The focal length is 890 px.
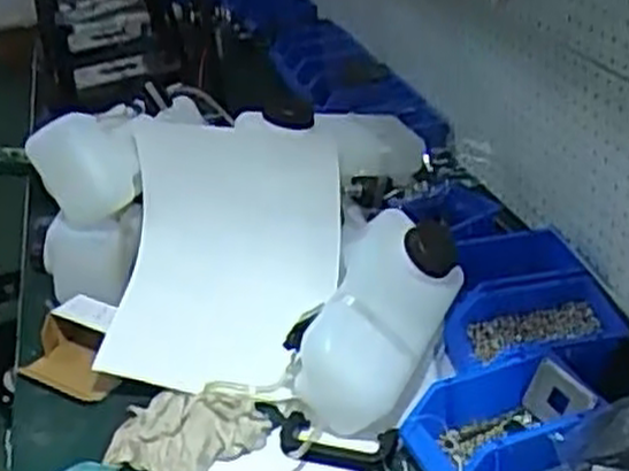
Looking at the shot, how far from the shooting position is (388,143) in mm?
1199

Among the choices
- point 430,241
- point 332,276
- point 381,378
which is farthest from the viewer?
point 332,276

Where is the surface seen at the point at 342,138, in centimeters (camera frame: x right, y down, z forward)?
(3.6, -12.8, 117.2)

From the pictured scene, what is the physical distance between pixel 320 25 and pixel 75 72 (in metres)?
0.56

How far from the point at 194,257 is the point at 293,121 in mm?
243

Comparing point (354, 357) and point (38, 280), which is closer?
point (354, 357)

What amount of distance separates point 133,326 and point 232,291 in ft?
0.53

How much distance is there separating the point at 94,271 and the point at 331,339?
0.37 meters

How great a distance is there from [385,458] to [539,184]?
484mm

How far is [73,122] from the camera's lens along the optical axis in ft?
3.48

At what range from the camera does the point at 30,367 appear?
1.12m

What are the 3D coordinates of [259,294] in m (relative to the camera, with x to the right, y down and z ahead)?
(-0.076, 0.082, 1.233)

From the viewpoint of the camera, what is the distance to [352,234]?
1138 mm

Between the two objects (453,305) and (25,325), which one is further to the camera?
(25,325)

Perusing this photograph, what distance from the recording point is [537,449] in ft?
2.88

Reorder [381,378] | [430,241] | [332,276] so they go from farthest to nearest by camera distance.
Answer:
[332,276], [430,241], [381,378]

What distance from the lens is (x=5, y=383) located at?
209.8cm

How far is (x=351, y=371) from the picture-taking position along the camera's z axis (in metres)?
0.95

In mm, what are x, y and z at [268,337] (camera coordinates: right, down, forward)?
(-65, 143, 1255)

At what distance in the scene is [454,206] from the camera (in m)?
1.22

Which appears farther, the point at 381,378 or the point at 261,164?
the point at 261,164

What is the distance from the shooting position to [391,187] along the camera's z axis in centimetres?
121.2

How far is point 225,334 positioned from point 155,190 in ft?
0.77
